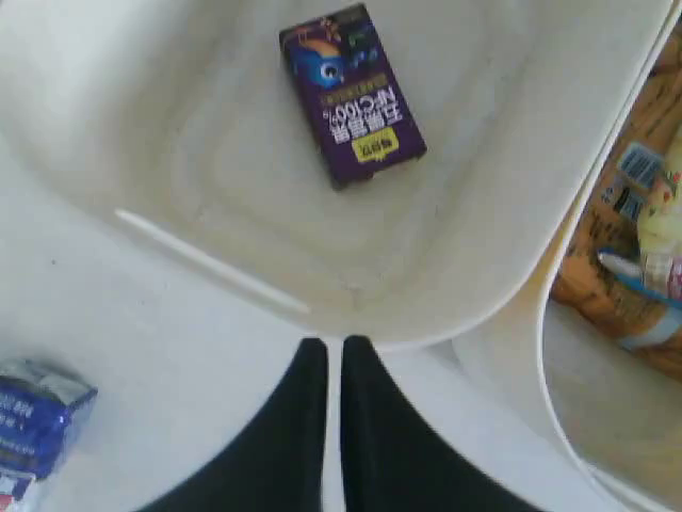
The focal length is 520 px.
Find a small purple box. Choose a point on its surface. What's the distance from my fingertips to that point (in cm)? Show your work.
Where the fingertips would meet: at (337, 373), depth ≈ 12.0 cm
Small purple box: at (363, 125), depth ≈ 27.2 cm
Forward = object depth − fingertip depth = 27.2 − 12.0 = 15.2 cm
Right of the fingertips ≈ 1.3 cm
Down from the fingertips ≈ -8.8 cm
Distance = √(forward² + right² + down²) = √(15.2² + 1.3² + (-8.8)²) = 17.6 cm
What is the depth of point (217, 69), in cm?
30.3
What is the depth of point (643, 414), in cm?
27.8
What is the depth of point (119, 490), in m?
0.276
